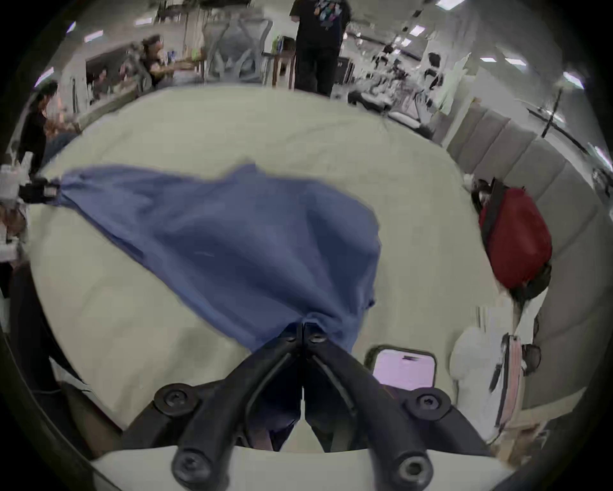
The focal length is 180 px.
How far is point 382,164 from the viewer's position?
30.0 cm

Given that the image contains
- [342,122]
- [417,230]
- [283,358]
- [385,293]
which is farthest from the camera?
[342,122]

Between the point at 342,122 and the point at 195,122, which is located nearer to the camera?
the point at 195,122

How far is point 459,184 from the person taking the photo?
40.8 cm

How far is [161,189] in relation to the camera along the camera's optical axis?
0.504ft

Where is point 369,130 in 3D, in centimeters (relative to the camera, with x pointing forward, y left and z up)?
(40.1, -16.7, 30.4)

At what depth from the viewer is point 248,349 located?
110mm

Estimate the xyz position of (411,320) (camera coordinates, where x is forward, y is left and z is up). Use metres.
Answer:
(0.147, -0.101, -0.072)

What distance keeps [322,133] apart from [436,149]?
0.57 m

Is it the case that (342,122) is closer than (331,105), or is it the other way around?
(342,122)

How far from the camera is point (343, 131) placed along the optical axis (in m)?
0.35

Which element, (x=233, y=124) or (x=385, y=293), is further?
(x=233, y=124)

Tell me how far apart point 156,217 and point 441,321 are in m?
0.31

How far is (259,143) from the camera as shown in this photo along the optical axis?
0.805 ft

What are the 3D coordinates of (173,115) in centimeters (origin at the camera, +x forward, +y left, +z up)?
(26.9, 30.6, 29.8)

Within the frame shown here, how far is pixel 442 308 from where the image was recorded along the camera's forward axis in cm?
15.8

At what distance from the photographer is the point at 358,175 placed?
254 millimetres

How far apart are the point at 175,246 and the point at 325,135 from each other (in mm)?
316

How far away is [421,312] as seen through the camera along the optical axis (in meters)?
0.15

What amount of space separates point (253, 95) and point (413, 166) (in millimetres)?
491

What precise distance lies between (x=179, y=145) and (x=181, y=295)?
0.784 ft

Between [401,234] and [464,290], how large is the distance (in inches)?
4.92

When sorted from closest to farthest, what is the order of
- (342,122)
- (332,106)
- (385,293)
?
(385,293) < (342,122) < (332,106)
